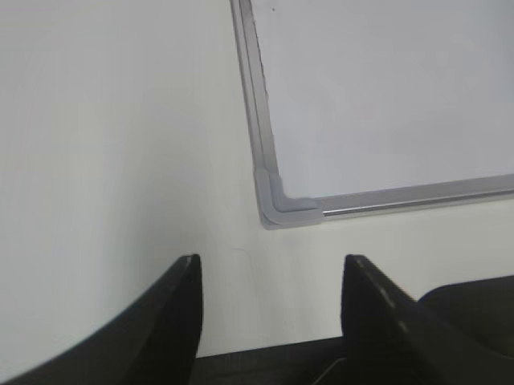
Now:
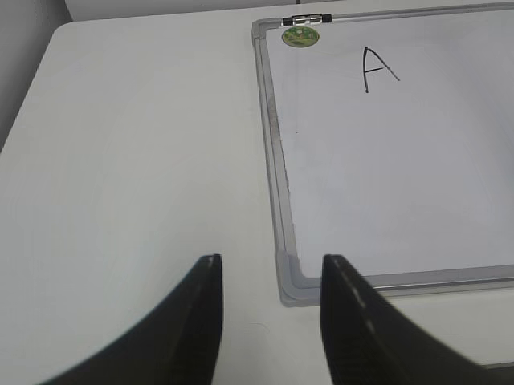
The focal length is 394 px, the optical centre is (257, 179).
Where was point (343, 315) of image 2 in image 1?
on the gripper
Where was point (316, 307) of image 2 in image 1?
[301, 229]
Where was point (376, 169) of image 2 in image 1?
[371, 58]
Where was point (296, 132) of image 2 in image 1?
[273, 9]
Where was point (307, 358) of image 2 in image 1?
[292, 284]
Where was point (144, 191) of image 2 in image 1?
[89, 97]
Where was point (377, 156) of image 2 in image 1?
[373, 39]
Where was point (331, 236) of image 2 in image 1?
[317, 147]
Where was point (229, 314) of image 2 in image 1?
[205, 243]
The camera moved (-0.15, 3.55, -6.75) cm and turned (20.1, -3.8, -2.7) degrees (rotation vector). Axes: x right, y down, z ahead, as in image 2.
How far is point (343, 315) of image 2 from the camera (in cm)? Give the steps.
In image 1: it moves with the camera, so can't triangulate
Depth ~ 9.2 cm
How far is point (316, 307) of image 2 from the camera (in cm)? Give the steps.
In image 1: (301, 229)
Lens distortion: small
Corrected for the turn = (301, 229) rotated by (-20.1, 3.8, 2.7) degrees = (329, 387)
Shift in y = 387 - 307 = 80 px
Pixels from centre = 387 - 179 = 208 px
Depth = (focal length * move down - pixels from centre * move ahead) / shift = (394 * 3.55 - 208 * (-6.75)) / 80 = (1398.7 - (-1404)) / 80 = 2802.7 / 80 = 35.0 cm
